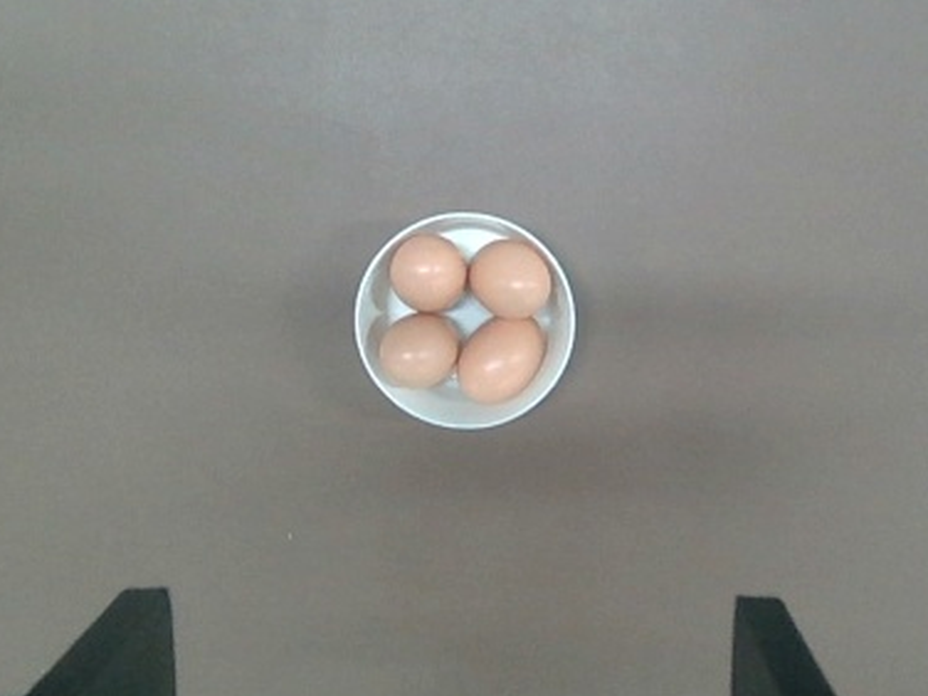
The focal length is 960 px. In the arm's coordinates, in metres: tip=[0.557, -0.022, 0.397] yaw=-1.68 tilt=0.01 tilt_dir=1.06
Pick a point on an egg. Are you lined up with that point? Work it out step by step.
Egg: pixel (499, 361)
Where the gripper would land: (501, 310)
Error right in the picture ≈ -0.002 m
Error up in the picture ≈ -0.028 m
Picture right, in the arm's axes = (cos(yaw), sin(yaw)) = (cos(-1.68), sin(-1.68)) = (-0.109, -0.994)
Picture up, in the arm's axes = (-sin(yaw), cos(yaw)) = (0.994, -0.109)
Move = error right × picture right + error up × picture up = -0.002 × (-0.109, -0.994) + (-0.028) × (0.994, -0.109) = (-0.028, 0.005) m
New position = tip + move = (0.557, -0.022) + (-0.028, 0.005) = (0.529, -0.017) m
Distance to move = √((-0.028)² + 0.005²) = 0.028 m
Lined up (within 0.02 m)? 0.028 ≥ 0.02, so no
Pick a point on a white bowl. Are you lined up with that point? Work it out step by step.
White bowl: pixel (445, 406)
Where the gripper would land: (501, 310)
Error right in the picture ≈ -0.032 m
Error up in the picture ≈ -0.055 m
Picture right, in the arm's axes = (cos(yaw), sin(yaw)) = (cos(-1.68), sin(-1.68)) = (-0.109, -0.994)
Picture up, in the arm's axes = (-sin(yaw), cos(yaw)) = (0.994, -0.109)
Move = error right × picture right + error up × picture up = -0.032 × (-0.109, -0.994) + (-0.055) × (0.994, -0.109) = (-0.051, 0.038) m
New position = tip + move = (0.557, -0.022) + (-0.051, 0.038) = (0.506, 0.016) m
Distance to move = √((-0.051)² + 0.038²) = 0.064 m
Lined up (within 0.02 m)? 0.064 ≥ 0.02, so no
